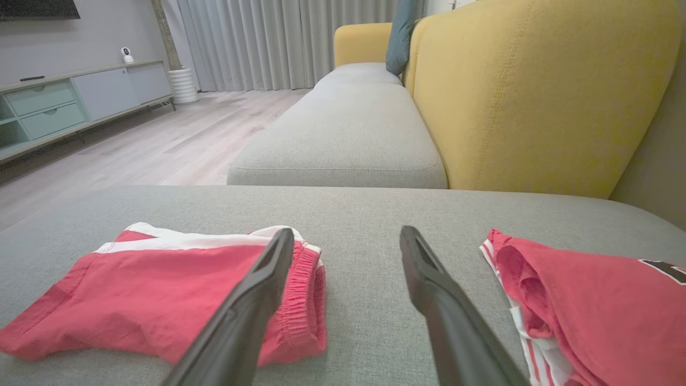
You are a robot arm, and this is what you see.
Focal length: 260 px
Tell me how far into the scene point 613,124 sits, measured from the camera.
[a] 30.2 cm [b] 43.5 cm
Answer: [b] 43.5 cm
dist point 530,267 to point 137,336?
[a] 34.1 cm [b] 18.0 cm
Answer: [a] 34.1 cm
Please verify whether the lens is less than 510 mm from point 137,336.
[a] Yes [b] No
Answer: [a] Yes
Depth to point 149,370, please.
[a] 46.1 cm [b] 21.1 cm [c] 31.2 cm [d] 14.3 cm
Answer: [b] 21.1 cm
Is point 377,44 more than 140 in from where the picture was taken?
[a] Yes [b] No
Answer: [b] No
